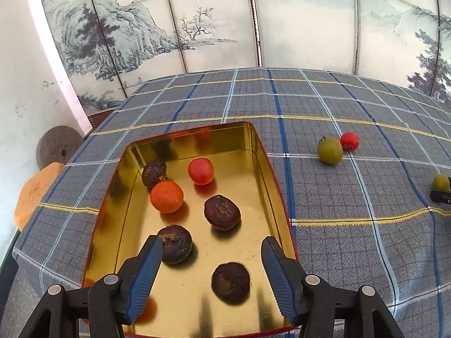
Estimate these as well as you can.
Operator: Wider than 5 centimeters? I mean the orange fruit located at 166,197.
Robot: nope
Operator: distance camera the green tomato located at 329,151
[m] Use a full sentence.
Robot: The green tomato located at 329,151 lies at roughly 0.227 meters from the camera.
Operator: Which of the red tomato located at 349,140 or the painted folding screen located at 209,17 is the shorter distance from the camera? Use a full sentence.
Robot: Between the red tomato located at 349,140 and the painted folding screen located at 209,17, the one more in the foreground is the red tomato.
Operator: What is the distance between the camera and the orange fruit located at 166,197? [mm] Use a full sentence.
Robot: The range from the camera to the orange fruit located at 166,197 is 220 millimeters.
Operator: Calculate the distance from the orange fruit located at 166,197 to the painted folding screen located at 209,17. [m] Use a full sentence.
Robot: The distance from the orange fruit located at 166,197 to the painted folding screen located at 209,17 is 1.014 meters.
